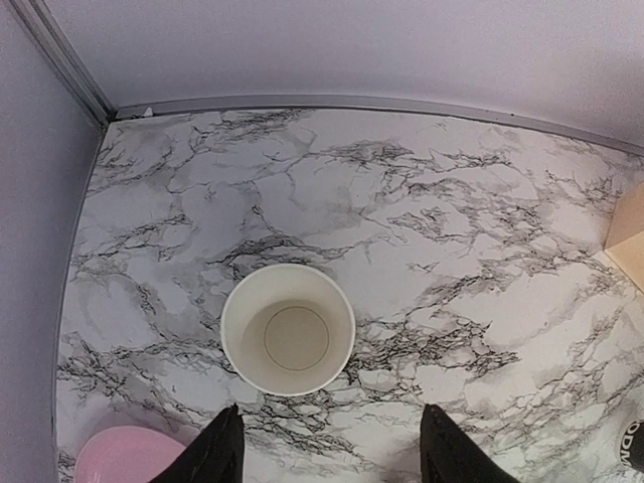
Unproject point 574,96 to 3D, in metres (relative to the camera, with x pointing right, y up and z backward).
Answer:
(0.373, 0.231, -0.387)

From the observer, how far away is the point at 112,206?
376mm

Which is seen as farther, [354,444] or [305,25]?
[305,25]

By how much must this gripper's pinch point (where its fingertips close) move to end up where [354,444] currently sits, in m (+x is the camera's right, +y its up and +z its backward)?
(0.025, -0.142, -0.207)

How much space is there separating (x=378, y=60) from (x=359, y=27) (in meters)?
0.06

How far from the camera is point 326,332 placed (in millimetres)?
334

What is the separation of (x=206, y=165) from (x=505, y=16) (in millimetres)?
405

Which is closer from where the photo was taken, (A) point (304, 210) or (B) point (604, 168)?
(A) point (304, 210)

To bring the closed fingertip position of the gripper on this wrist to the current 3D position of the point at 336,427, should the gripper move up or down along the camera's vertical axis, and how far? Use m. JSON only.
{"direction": "down", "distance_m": 0.124}

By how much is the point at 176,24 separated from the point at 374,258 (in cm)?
36.5

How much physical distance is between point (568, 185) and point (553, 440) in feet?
1.12

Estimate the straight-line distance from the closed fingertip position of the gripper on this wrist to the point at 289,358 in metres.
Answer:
0.24

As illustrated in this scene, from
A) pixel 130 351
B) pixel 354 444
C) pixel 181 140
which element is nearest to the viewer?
pixel 354 444

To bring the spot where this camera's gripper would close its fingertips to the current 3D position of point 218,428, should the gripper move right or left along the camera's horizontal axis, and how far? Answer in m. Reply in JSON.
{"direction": "left", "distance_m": 0.030}

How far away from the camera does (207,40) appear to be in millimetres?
350

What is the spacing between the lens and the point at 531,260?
1.192 ft

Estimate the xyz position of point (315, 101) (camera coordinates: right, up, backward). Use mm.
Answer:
(-17, 198, -428)

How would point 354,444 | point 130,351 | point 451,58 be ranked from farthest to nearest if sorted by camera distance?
point 451,58
point 130,351
point 354,444

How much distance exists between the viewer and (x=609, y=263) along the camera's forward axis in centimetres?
36.4

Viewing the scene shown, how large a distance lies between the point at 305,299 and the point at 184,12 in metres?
0.35

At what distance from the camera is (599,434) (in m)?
0.29

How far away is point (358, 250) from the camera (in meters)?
0.36

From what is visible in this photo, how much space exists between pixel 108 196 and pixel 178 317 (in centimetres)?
19.7

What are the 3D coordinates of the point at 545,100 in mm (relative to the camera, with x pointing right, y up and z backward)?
(329, 224, -408)

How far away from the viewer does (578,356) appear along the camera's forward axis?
326 millimetres

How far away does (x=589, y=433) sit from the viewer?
294mm
